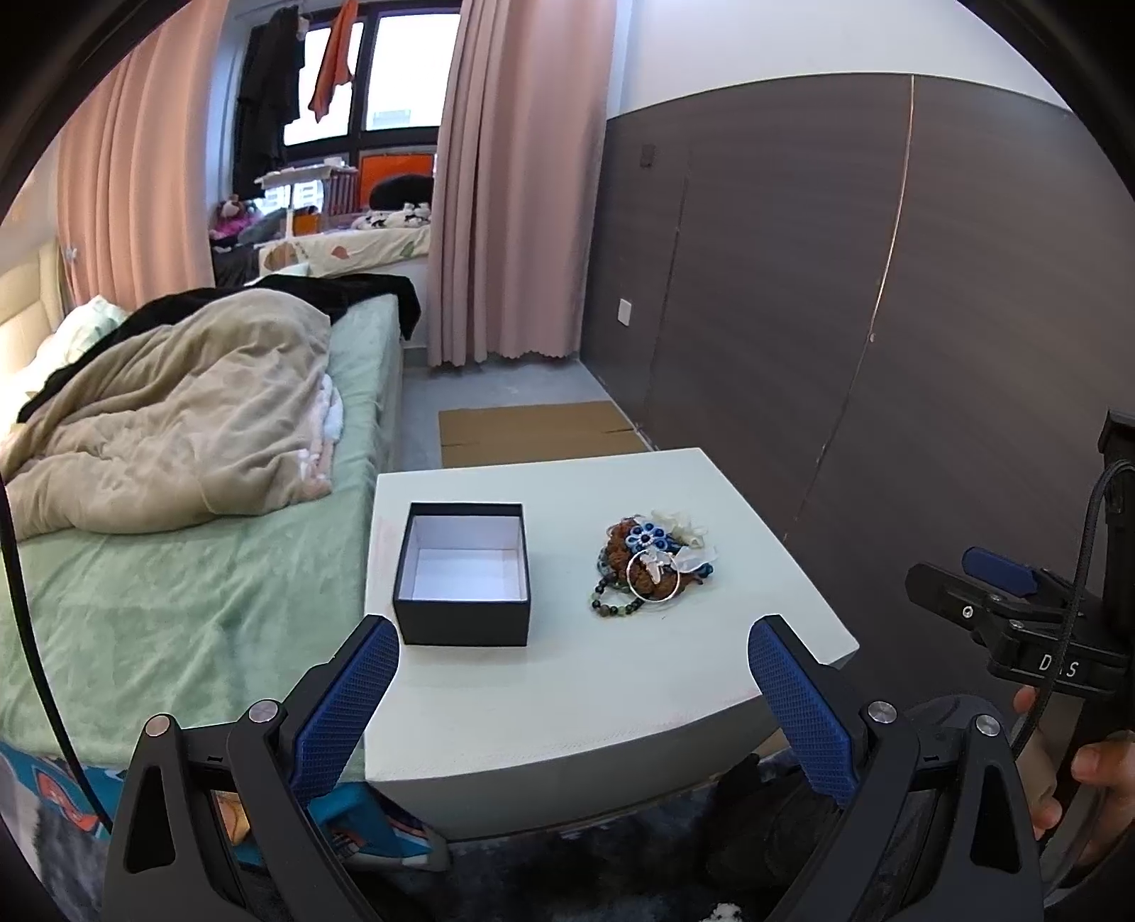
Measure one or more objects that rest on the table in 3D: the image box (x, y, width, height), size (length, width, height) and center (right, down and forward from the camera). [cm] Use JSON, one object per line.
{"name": "black open box", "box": [393, 503, 138, 143], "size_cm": [12.4, 11.3, 5.9], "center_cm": [-8.9, 9.3, 35.5]}

